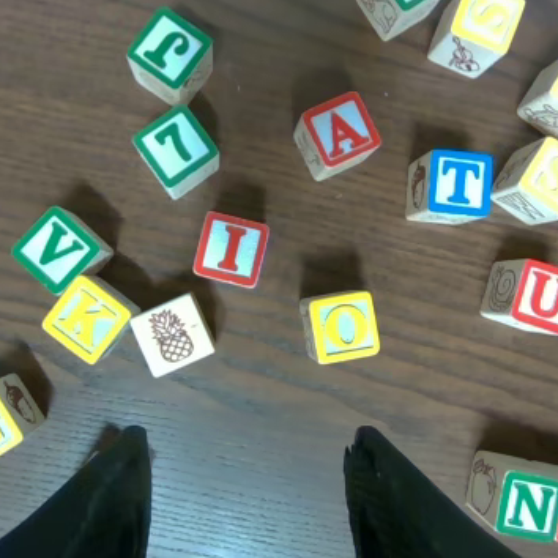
Suppose the pineapple-picture cube @ x=169, y=328 gets nudged to the left in the picture; would it end up more centred? -> No.
Hit the yellow cube @ x=92, y=312 from its left side, as seen in the image: would it move toward the picture's middle? -> Yes.
If this image were projected onto a see-through screen, is the pineapple-picture cube @ x=169, y=328 on the right or left for viewers on the projector's side? -> Left.
